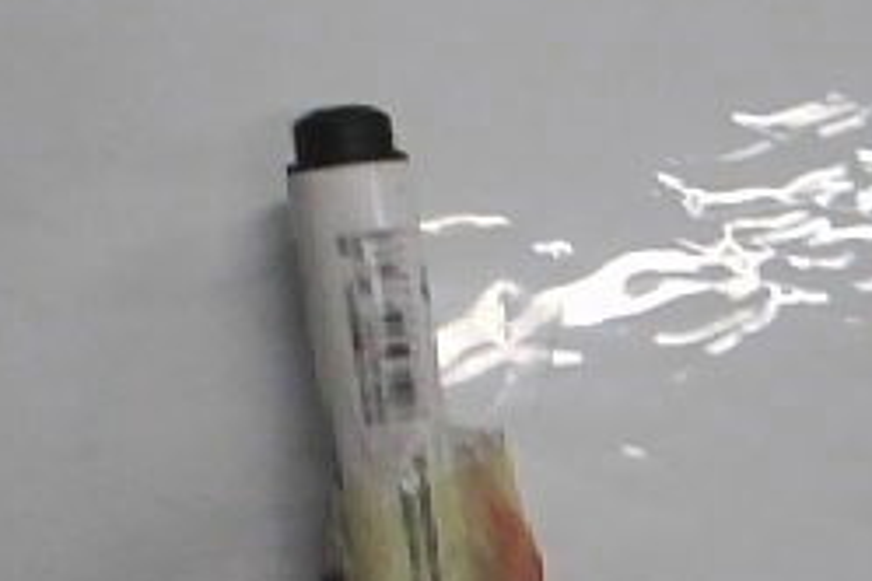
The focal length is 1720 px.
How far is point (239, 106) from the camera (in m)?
0.23
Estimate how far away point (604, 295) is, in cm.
24.8
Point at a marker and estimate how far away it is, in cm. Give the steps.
Position in the image: (421, 481)
Endpoints: (342, 579), (491, 559)
Size in the image = sqrt((491 - 342)^2 + (579 - 559)^2) = 150 px
True size: about 1.9 cm
Distance from the camera = focal length * true size / size in the image = 1720 * 1.9 / 150 = 21.8 cm
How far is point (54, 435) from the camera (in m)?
0.23
